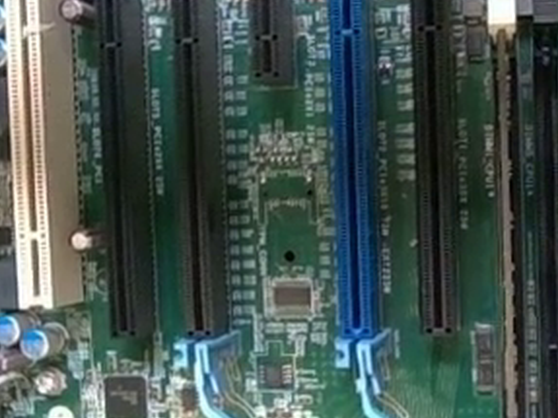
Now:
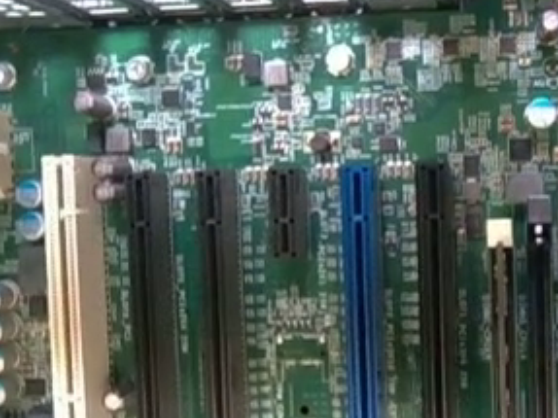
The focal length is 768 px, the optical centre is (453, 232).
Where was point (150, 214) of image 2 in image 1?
[121, 34]
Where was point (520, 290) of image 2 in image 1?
[525, 118]
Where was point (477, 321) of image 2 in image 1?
[478, 155]
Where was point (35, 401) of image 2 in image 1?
[1, 250]
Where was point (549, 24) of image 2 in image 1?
out of view
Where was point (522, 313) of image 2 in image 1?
[527, 144]
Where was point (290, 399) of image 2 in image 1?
[274, 244]
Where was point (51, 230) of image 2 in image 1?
[13, 51]
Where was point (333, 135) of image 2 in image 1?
out of view
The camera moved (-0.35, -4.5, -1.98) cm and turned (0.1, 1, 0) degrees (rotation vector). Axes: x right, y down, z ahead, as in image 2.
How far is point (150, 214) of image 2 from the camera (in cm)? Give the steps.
Match in image 1: (121, 34)
Lens distortion: small
Corrected for the turn = (121, 34) rotated by (-0.1, -1, 0) degrees = (105, 34)
Shift in y = 34 - 214 = -180 px
Pixels from centre = 34 - 232 = -198 px
Depth = (focal length × move down - pixels from centre × move ahead) / shift = (768 × (-4.5) - (-198) × (-1.98)) / (-180) = (-3456 - 392.04) / (-180) = -3848.04 / (-180) = 21.4 cm
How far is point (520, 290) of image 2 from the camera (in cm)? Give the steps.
Match in image 1: (525, 118)
Lens distortion: small
Corrected for the turn = (525, 118) rotated by (-0.1, -1, 0) degrees = (511, 120)
Shift in y = 120 - 290 = -170 px
Pixels from centre = 120 - 232 = -112 px
Depth = (focal length × move down - pixels from centre × move ahead) / shift = (768 × (-4.5) - (-112) × (-1.98)) / (-170) = (-3456 - 221.76) / (-170) = -3677.76 / (-170) = 21.6 cm
